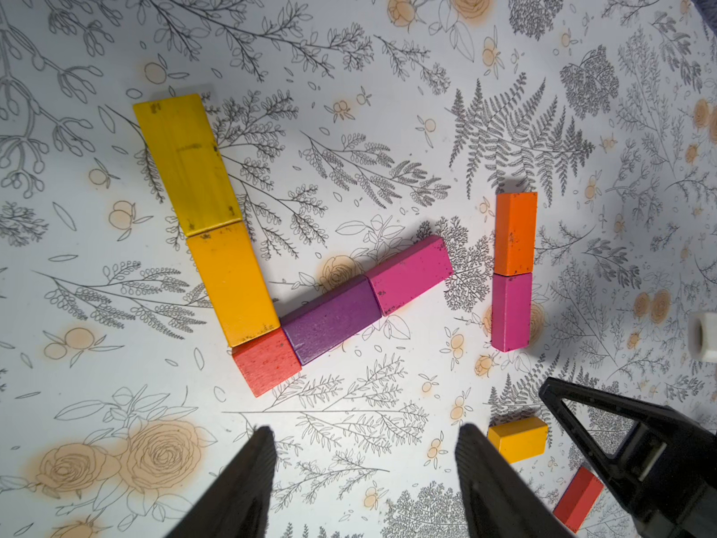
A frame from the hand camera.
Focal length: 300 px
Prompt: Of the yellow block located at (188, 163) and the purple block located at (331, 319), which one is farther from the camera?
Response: the purple block

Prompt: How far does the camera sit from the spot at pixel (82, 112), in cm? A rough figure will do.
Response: about 14 centimetres

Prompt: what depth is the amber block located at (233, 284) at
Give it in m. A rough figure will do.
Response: about 0.16 metres

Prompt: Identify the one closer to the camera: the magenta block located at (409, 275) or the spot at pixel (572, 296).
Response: the magenta block located at (409, 275)

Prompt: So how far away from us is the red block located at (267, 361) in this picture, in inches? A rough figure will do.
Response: about 7 inches

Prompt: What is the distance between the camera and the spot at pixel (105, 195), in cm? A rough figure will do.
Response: about 15 centimetres

